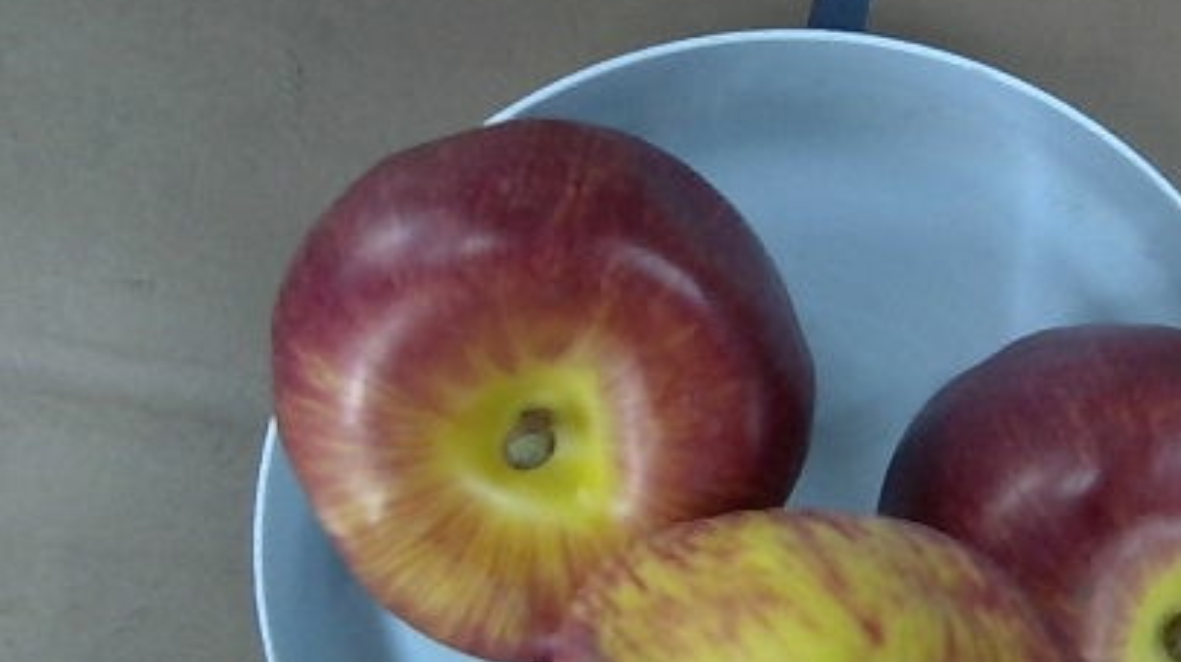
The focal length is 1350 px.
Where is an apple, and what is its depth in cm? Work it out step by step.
Position in the image: (538, 345)
Edges: (317, 510), (742, 223)
Size in the image = sqrt((742 - 317)**2 + (510 - 223)**2) = 513 px
Real size ~ 6.9 cm
Distance from the camera = focal length * real size / size in the image = 1350 * 6.9 / 513 = 18.2 cm
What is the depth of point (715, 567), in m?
0.137
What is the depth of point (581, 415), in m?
0.177
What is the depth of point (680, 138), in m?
0.229
